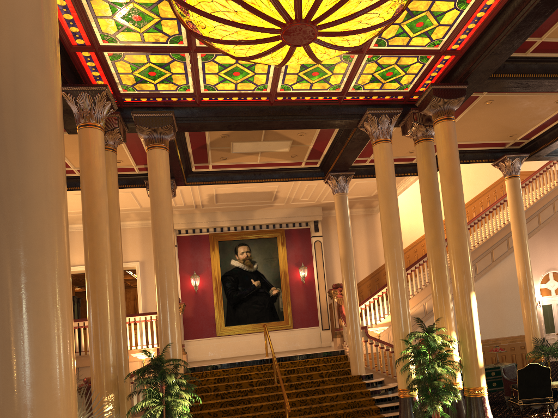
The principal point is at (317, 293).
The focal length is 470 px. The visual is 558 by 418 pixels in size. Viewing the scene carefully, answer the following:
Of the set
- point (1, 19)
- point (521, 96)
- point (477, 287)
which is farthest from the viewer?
point (477, 287)

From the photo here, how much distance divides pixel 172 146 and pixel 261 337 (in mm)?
8074

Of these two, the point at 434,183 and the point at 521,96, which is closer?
the point at 434,183

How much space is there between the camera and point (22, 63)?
2150 mm

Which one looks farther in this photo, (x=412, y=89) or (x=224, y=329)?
(x=224, y=329)

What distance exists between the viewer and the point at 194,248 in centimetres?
1571

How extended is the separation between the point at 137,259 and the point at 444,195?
11.1m

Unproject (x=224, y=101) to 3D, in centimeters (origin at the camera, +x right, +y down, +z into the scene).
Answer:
(-162, -331, 816)

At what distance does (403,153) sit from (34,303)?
10719 mm

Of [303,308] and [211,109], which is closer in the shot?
[211,109]

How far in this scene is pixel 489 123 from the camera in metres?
10.4

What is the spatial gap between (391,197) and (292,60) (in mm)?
3043

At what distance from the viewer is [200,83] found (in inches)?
296

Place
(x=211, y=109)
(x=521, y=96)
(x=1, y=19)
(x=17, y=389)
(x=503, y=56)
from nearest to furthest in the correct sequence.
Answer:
(x=17, y=389) < (x=1, y=19) < (x=503, y=56) < (x=211, y=109) < (x=521, y=96)

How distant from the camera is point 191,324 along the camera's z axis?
15.5m

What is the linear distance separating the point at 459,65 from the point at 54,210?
7.34 m

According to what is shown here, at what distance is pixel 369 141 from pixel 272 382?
595 centimetres

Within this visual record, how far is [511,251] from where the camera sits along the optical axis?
13919mm

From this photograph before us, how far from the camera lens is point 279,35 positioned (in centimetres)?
562

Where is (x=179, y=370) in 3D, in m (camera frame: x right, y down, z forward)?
(-2.06, 1.17, 7.17)

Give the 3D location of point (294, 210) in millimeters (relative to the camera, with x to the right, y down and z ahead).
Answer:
(-778, -2816, 16064)

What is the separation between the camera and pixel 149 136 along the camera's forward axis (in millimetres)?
7780

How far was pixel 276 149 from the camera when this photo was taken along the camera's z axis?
10.6m
